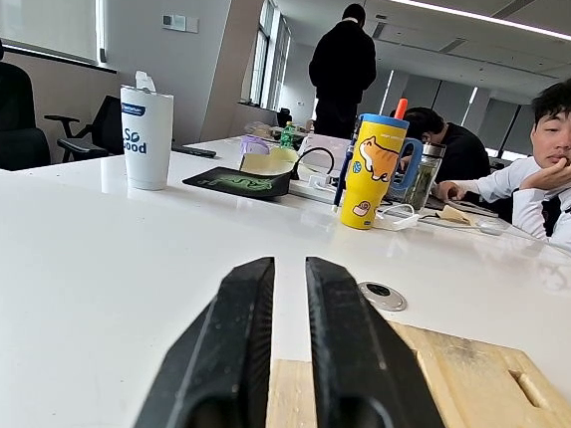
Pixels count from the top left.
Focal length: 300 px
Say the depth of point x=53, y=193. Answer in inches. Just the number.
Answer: 18.0
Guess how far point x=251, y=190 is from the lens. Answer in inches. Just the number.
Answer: 28.3
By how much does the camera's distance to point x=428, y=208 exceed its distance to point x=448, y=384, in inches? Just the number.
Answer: 29.0
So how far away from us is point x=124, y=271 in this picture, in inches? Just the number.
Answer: 11.7
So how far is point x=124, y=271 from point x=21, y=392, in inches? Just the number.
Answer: 5.7
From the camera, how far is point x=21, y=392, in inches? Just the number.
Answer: 6.3
